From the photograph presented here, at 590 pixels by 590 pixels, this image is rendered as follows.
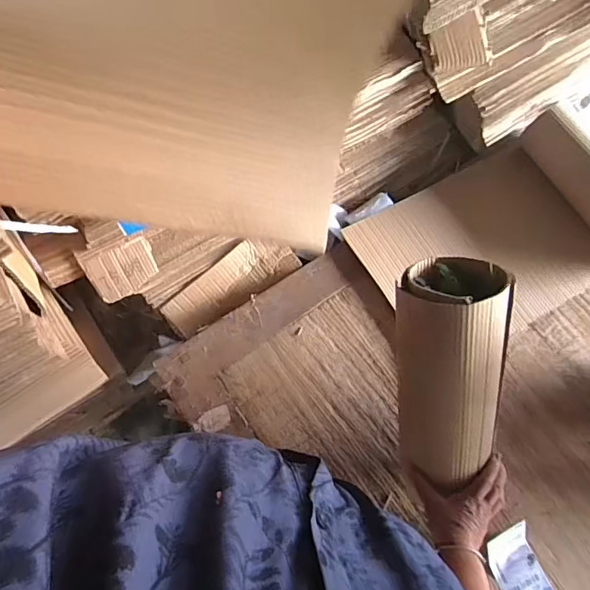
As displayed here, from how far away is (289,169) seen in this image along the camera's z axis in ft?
1.48

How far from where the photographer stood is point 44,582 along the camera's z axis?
17.5 cm

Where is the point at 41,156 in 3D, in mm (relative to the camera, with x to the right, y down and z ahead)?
(-212, -115, 388)

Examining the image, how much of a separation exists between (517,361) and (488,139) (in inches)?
17.45

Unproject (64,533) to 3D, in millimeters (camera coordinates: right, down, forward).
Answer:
(-111, 115, 223)

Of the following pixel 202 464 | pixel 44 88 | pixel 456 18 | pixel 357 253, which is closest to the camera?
pixel 202 464

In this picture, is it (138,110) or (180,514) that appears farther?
(138,110)

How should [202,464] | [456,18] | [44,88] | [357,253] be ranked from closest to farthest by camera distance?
[202,464] < [44,88] < [456,18] < [357,253]

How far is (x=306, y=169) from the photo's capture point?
0.45m

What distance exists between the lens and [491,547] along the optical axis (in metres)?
0.73

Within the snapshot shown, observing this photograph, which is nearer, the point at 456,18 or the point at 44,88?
the point at 44,88

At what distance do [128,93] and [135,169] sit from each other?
0.207 feet

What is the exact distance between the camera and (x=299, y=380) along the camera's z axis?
841 mm

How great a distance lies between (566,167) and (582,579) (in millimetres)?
751

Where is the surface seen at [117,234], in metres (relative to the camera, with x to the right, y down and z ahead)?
(-0.315, -0.107, 0.822)

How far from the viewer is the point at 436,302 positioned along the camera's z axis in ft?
1.77

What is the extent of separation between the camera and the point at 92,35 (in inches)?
14.37

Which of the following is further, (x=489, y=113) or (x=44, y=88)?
(x=489, y=113)

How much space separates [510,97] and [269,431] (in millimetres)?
768

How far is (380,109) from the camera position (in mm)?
842

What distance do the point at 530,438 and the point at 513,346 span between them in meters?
0.16

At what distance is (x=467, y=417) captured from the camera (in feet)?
1.95

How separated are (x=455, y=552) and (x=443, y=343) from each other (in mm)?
271
